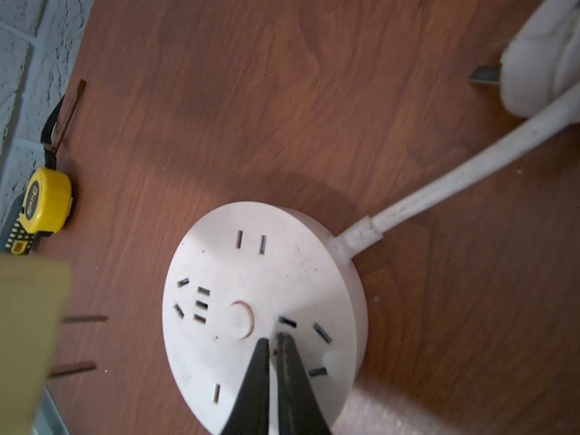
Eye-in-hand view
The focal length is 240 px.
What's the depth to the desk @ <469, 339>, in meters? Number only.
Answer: 0.095
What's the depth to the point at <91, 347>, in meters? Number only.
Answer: 0.194
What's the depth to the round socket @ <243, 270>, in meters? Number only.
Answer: 0.103
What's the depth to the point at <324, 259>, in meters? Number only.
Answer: 0.089
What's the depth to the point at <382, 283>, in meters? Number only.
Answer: 0.107
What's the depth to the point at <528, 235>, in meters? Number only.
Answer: 0.090
